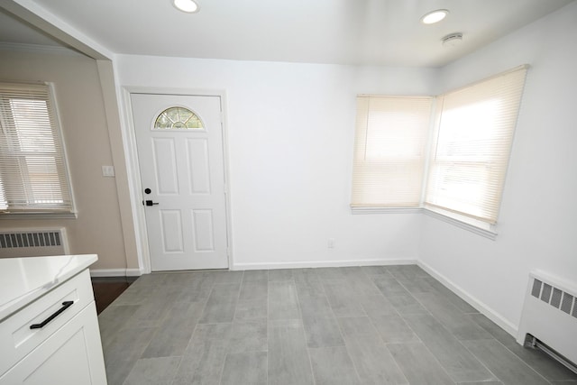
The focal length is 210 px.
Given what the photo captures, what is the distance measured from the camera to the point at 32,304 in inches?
31.7

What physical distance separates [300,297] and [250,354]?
79cm

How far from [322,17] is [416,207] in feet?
7.86

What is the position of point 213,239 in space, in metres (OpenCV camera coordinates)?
(-0.96, 0.60, 2.70)

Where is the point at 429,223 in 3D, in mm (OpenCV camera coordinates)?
(1801, 391, 2699)

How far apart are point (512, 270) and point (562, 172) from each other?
85 cm

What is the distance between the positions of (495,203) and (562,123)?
2.34ft

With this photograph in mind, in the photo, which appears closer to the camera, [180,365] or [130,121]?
[180,365]

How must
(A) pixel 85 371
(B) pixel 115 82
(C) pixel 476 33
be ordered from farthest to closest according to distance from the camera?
(B) pixel 115 82
(C) pixel 476 33
(A) pixel 85 371

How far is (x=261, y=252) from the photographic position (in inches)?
109

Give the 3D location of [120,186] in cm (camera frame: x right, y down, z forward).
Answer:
(-195, -7, 246)

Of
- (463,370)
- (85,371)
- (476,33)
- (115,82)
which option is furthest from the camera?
(115,82)

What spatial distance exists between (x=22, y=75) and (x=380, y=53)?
12.3 ft

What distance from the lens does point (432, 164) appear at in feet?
8.64

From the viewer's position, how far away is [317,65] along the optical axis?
2430 mm

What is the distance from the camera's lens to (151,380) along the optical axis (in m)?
1.39

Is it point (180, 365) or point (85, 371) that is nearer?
point (85, 371)

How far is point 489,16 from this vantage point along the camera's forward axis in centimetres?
159

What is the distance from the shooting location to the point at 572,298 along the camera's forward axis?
54.9 inches

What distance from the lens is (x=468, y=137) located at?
7.08 feet

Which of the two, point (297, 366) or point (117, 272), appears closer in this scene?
point (297, 366)

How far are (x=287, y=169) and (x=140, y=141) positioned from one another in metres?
1.73

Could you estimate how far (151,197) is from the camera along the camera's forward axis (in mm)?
2559
